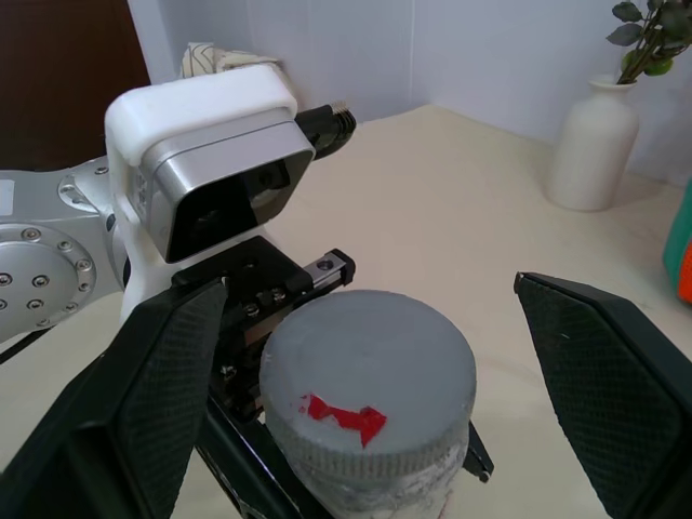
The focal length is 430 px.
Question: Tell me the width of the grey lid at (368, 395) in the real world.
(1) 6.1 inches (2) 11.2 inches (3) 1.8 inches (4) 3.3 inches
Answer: (3) 1.8 inches

